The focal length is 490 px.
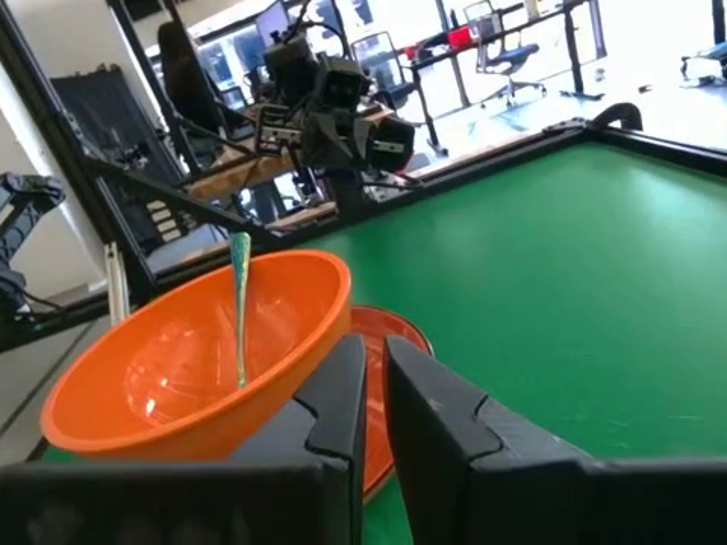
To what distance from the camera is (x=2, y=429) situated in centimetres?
235.5

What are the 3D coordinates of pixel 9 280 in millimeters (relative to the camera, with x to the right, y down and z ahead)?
(-559, 13, 746)

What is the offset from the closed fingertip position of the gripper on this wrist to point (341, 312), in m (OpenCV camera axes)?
(-0.018, 0.005, 0.183)

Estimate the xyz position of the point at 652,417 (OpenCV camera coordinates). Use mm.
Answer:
(161, 81, 281)

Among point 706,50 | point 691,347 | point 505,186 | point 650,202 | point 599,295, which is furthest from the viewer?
point 706,50

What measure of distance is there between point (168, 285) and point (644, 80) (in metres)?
4.398

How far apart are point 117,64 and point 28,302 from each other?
3238mm

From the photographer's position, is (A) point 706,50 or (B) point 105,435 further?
(A) point 706,50

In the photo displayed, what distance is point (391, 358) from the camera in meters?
0.095

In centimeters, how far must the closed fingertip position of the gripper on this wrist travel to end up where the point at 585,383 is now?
25.3

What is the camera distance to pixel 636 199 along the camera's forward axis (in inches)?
20.56

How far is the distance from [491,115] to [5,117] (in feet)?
12.505

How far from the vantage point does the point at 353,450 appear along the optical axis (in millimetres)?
66

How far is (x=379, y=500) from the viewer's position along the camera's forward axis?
287 millimetres

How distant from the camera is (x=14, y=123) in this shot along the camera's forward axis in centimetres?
332.8

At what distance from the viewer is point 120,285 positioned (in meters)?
0.714

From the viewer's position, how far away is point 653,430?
0.273 meters

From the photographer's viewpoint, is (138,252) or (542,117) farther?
(542,117)

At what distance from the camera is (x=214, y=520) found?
0.035 metres

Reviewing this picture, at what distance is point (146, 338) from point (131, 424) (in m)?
0.078

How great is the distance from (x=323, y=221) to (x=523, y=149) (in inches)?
12.70

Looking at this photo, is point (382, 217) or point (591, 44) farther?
point (591, 44)

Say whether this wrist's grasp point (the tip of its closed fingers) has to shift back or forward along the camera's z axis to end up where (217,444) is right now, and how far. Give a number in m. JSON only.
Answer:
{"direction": "forward", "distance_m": 0.127}

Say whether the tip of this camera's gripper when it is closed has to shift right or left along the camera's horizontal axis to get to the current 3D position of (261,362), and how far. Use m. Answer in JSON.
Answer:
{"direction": "left", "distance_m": 0.090}

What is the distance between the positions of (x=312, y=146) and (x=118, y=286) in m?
0.380

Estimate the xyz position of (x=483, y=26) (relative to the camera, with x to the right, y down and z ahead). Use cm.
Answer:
(99.8, -204.8, 413.8)

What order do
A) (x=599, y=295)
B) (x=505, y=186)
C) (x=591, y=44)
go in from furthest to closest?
(x=591, y=44)
(x=505, y=186)
(x=599, y=295)
